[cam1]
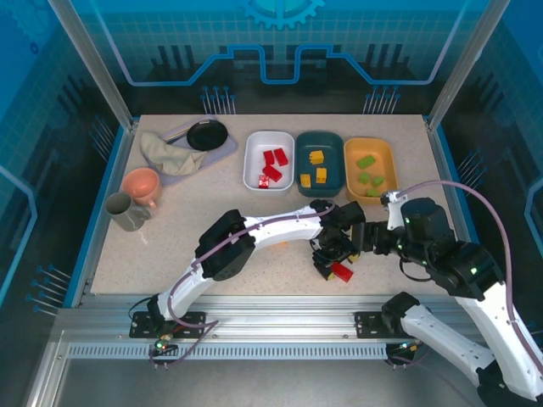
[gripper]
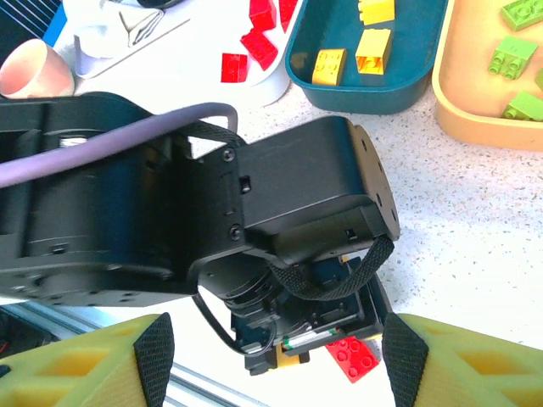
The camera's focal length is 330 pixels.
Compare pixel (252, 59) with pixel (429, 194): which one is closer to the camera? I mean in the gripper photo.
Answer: pixel (429, 194)
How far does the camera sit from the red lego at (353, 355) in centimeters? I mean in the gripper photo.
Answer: 30.3 centimetres
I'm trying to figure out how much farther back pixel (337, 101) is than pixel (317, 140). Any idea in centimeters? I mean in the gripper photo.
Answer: 24.6 centimetres
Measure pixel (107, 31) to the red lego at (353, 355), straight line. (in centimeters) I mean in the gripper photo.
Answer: 64.6 centimetres
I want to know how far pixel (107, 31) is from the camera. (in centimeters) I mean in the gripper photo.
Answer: 58.6 centimetres
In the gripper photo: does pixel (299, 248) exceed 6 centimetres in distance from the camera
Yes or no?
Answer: yes
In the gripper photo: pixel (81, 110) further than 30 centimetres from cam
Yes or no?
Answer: no
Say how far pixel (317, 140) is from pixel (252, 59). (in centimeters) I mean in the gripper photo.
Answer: 40.9 centimetres
